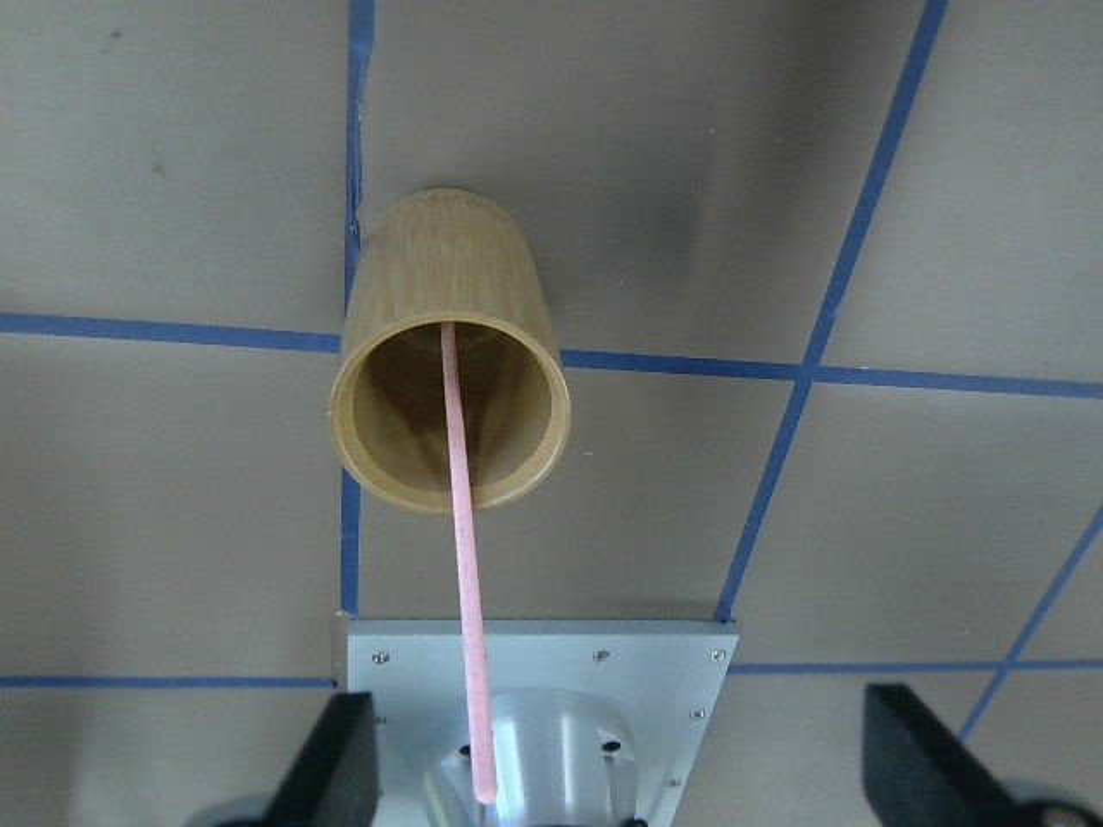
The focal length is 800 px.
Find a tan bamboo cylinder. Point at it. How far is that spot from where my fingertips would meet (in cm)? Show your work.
Where the fingertips would meet: pixel (613, 702), depth: about 16.0 cm
Tan bamboo cylinder: pixel (445, 254), depth: about 28.8 cm
Ahead = object depth - fingertip depth = 28.8 - 16.0 = 12.8 cm
Right of the fingertips: about -5.1 cm
Down from the fingertips: about -11.5 cm
Straight-line distance = sqrt(ahead^2 + right^2 + down^2) = sqrt(12.8^2 + (-5.1)^2 + (-11.5)^2) = 17.9 cm
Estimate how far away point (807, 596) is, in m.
0.53
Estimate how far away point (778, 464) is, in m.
0.46
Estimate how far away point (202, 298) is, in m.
0.37
